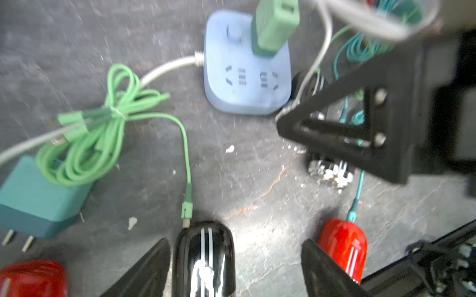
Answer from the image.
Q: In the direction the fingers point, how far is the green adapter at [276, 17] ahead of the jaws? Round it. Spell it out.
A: Eleven centimetres.
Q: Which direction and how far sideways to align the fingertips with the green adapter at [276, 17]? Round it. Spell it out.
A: Three centimetres right.
